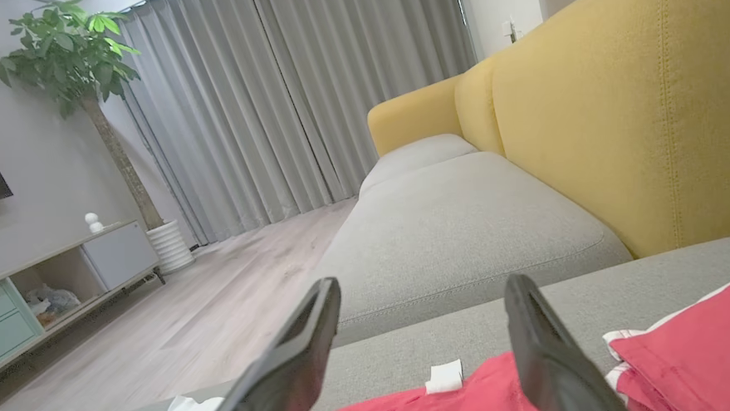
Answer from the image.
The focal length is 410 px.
Comparing how far the surface at (397,160) and the surface at (31,163) are from the camera, the farther is the surface at (31,163).
The estimated distance from the surface at (201,215) to the surface at (31,163) is 1.4 meters.
The surface at (388,46) and the surface at (397,160) are 1.8 meters apart.
Taking depth into account, the surface at (399,163) and the surface at (244,297) are 1.0 meters apart.
